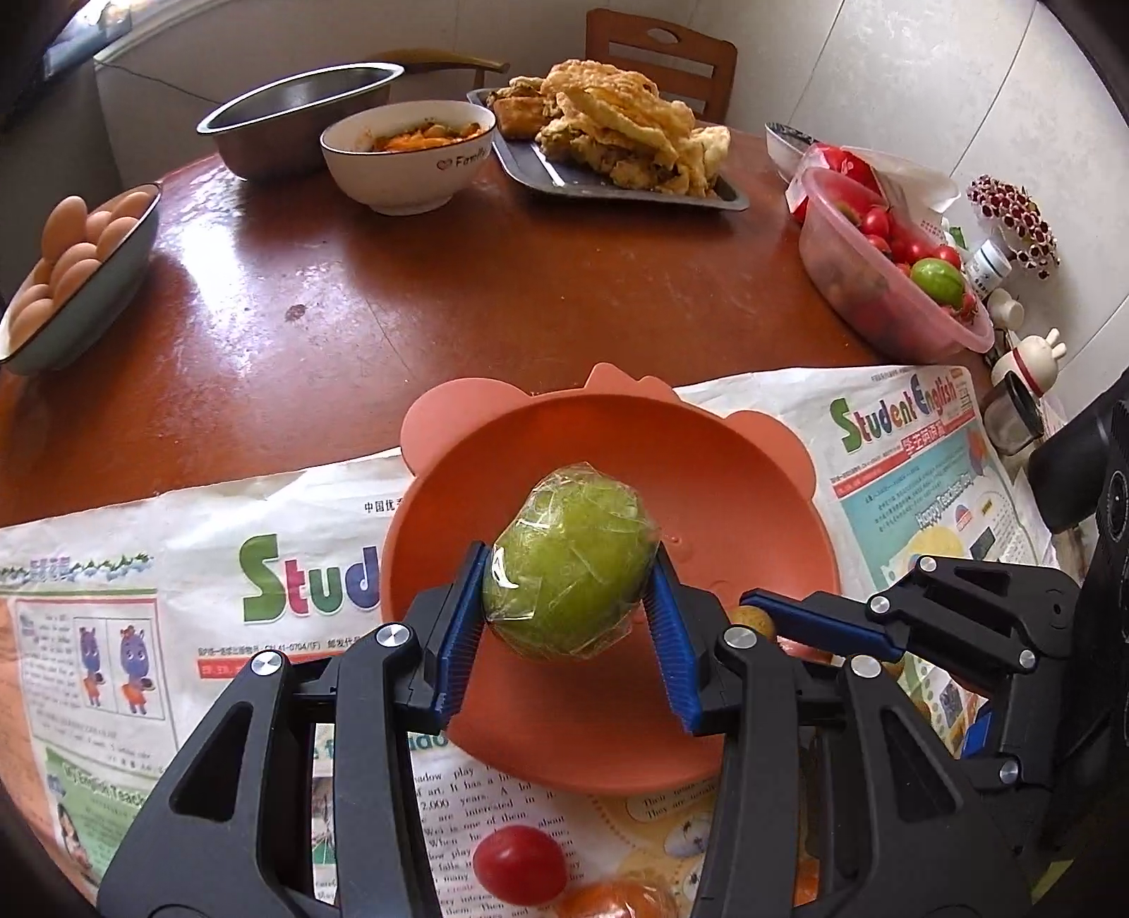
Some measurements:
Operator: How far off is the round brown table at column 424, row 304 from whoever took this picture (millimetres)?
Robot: roughly 201 mm
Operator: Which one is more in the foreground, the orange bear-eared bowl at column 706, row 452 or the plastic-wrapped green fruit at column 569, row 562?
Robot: the plastic-wrapped green fruit
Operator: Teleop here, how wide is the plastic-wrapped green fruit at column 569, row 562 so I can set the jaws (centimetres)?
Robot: roughly 3.8 cm
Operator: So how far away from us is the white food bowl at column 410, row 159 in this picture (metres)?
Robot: roughly 0.185 m
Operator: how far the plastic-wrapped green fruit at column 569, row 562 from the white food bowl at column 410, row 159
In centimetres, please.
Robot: roughly 21.8 cm
